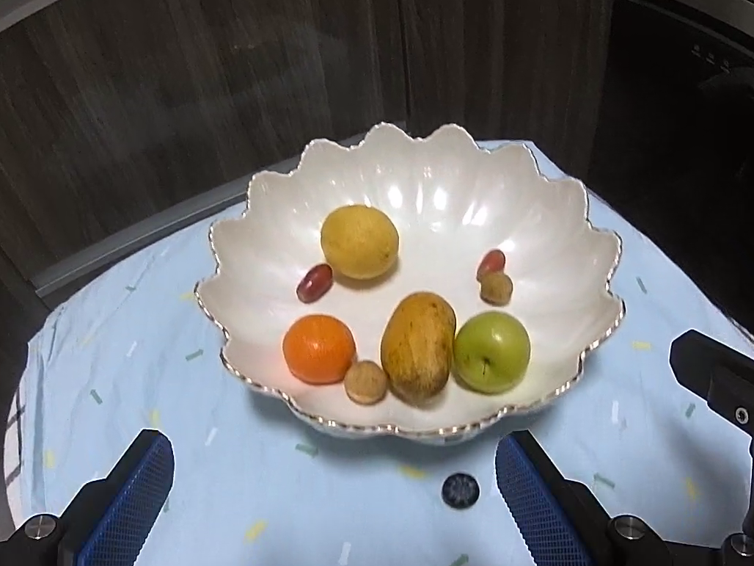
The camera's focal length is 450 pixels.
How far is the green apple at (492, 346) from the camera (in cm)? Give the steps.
Actual size ≈ 4.9 cm
Edge pixels: (492, 310), (492, 393)
Size in pixels = 393 - 310 = 83 px
Depth = focal length · actual size / size in pixels = 450 · 4.9 / 83 = 26.6 cm
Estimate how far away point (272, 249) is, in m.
0.35
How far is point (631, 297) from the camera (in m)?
0.30
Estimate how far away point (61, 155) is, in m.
0.43
